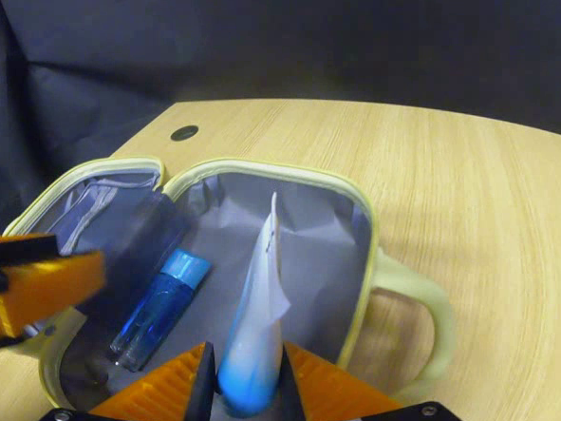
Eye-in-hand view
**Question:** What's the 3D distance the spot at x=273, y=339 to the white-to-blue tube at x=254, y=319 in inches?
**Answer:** Roughly 0.5 inches.

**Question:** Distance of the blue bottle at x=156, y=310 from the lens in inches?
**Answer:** Looks like 9.3 inches.

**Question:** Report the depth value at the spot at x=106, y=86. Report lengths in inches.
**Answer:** About 22.8 inches.

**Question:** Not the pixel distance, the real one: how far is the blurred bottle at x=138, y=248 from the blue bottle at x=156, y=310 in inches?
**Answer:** 2.6 inches or so.

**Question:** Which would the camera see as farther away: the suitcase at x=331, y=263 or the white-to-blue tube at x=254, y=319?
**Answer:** The suitcase is deeper.

